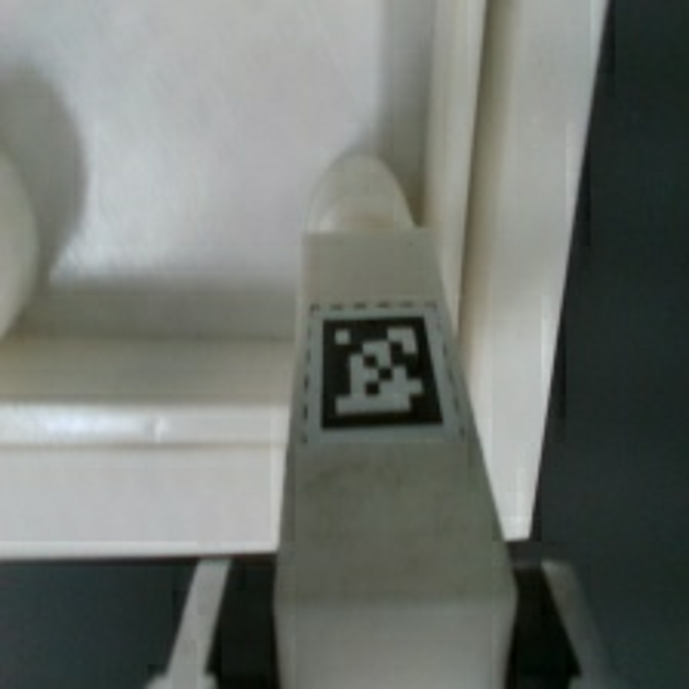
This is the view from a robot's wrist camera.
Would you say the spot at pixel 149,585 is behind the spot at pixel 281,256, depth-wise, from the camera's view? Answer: yes
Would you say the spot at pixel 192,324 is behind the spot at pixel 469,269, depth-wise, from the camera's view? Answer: yes
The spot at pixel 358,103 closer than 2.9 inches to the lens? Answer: no
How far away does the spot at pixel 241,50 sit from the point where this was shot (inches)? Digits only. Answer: 5.5
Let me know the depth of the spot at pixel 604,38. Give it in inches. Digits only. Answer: 5.6
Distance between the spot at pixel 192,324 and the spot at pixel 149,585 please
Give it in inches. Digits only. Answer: 2.6
